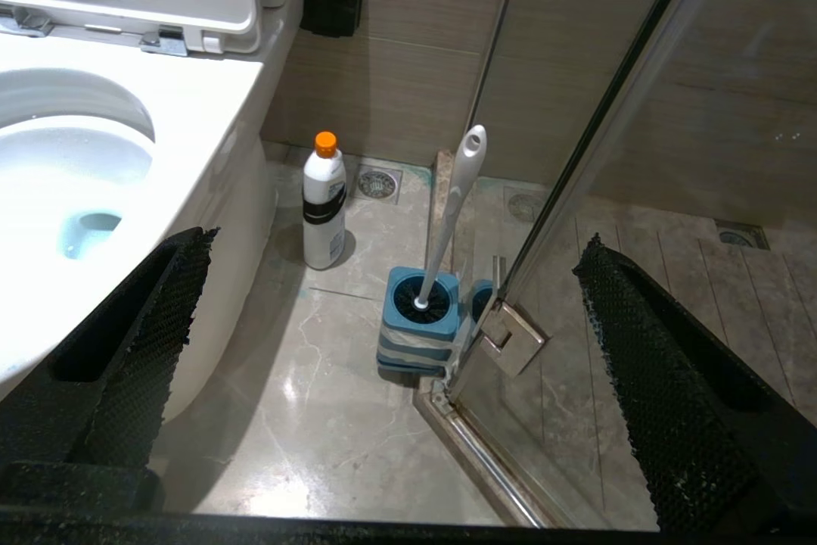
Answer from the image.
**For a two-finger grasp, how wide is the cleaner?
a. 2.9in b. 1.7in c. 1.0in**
a. 2.9in

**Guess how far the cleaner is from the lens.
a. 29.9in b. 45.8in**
a. 29.9in

